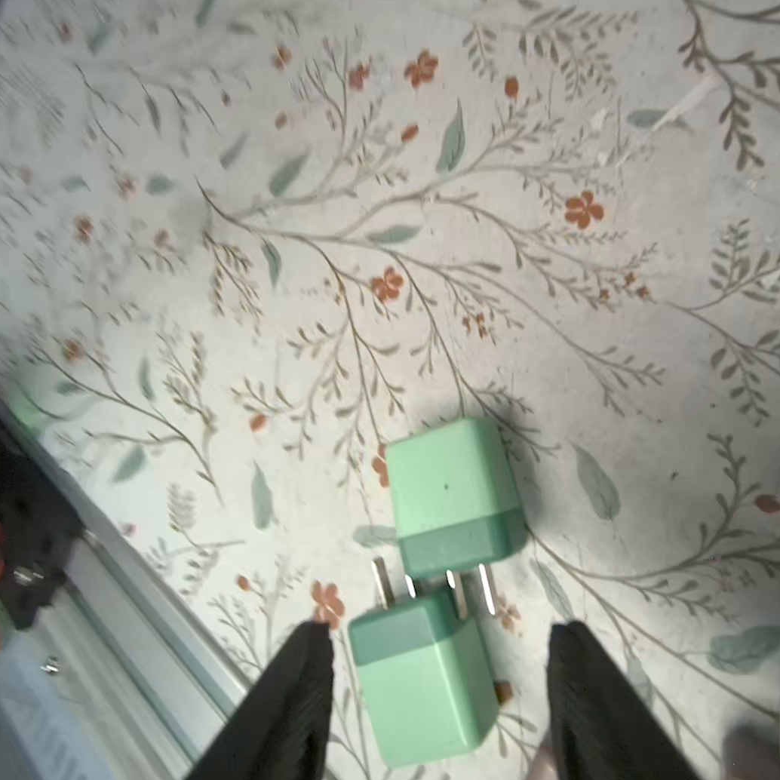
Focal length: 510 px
Operator: Set the gripper width for the mint green plug at 425,676: how wide is it in cm?
Robot: 4.6 centimeters
